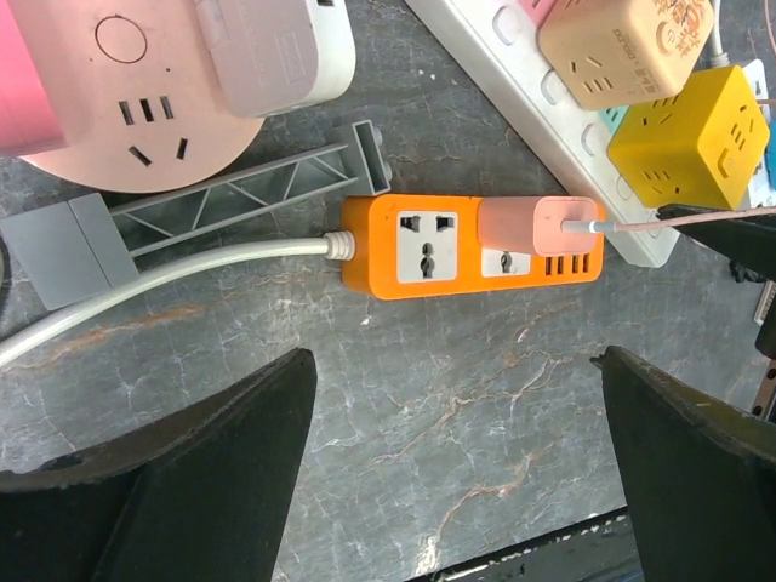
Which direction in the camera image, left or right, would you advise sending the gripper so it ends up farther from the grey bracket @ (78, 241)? Right
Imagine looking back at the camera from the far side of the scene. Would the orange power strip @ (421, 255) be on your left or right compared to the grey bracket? Left
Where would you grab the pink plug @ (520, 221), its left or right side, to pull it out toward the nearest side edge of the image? Right
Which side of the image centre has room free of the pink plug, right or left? Left
